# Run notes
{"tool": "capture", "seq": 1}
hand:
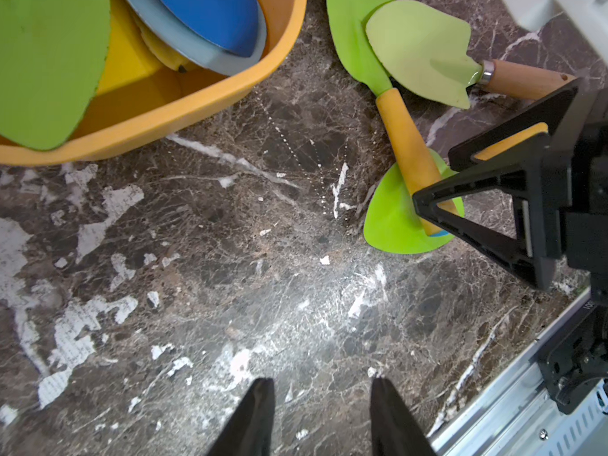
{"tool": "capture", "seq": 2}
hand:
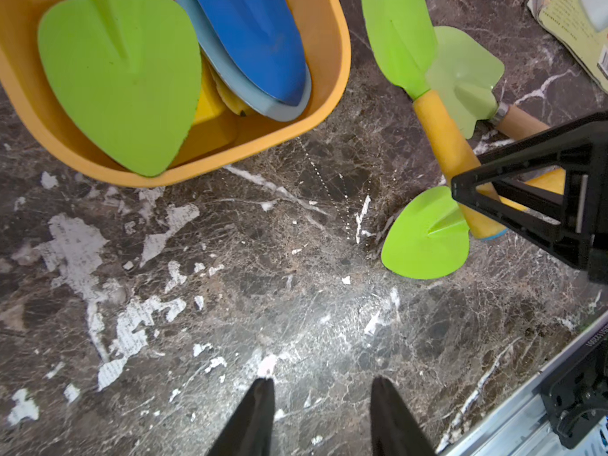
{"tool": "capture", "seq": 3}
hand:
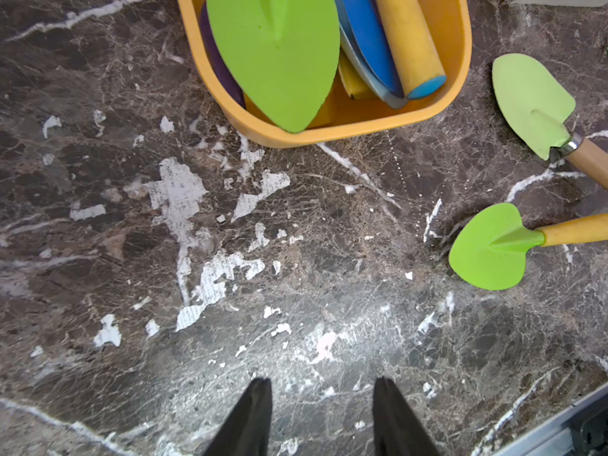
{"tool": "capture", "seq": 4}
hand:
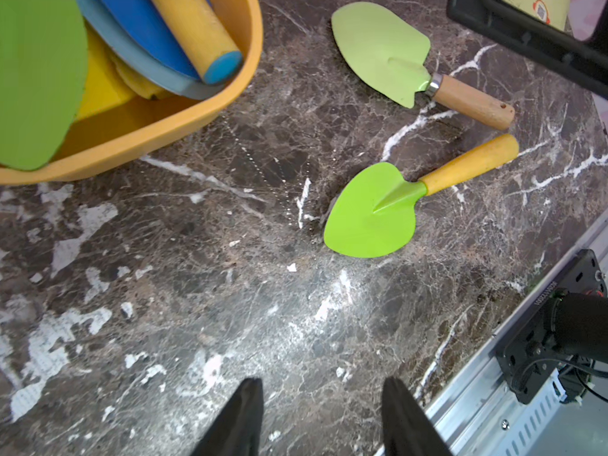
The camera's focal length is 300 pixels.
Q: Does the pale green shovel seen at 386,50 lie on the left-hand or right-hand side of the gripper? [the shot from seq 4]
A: right
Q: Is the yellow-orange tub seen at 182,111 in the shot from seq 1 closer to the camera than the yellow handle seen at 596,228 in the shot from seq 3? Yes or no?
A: yes
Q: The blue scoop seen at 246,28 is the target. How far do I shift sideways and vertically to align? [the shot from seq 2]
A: left 5 centimeters / up 11 centimeters
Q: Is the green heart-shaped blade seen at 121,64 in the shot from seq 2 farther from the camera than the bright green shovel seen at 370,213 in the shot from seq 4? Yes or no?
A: no
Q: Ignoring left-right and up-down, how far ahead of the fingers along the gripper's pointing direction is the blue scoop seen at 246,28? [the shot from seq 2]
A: roughly 15 centimeters
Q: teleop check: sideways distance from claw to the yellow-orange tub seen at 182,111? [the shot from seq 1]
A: left 6 centimeters
